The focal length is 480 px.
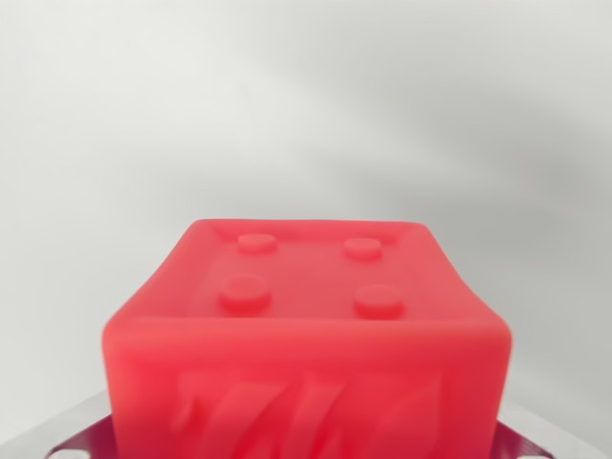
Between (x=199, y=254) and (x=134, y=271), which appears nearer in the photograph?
(x=199, y=254)

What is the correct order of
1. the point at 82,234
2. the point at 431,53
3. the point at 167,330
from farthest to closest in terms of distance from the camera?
1. the point at 82,234
2. the point at 431,53
3. the point at 167,330

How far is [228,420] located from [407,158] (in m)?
0.18

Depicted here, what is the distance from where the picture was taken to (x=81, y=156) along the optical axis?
23.0 centimetres

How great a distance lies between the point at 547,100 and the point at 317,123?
104 mm

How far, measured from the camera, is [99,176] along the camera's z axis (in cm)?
23.2

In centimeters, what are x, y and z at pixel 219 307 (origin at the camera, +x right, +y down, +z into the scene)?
(-1.4, 1.1, 7.3)

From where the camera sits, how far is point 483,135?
0.739 ft

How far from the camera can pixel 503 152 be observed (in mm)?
227

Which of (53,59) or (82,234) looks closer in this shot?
(53,59)

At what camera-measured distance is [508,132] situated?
0.23m

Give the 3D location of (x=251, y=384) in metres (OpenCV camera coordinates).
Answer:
(-0.009, 0.022, 0.068)

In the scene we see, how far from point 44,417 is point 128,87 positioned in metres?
0.19

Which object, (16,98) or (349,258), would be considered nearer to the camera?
(349,258)

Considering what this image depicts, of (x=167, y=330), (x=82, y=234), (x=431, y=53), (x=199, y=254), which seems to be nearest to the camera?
(x=167, y=330)

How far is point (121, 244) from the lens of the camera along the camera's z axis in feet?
0.79

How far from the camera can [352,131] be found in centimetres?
22.6

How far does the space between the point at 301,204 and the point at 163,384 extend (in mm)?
171

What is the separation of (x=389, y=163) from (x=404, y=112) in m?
0.02

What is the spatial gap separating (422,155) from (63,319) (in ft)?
0.66

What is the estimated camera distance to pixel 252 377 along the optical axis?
0.07 m

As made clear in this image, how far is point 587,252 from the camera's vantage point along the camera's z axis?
241 mm

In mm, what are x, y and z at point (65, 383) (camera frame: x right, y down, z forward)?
(-134, 83, 264)
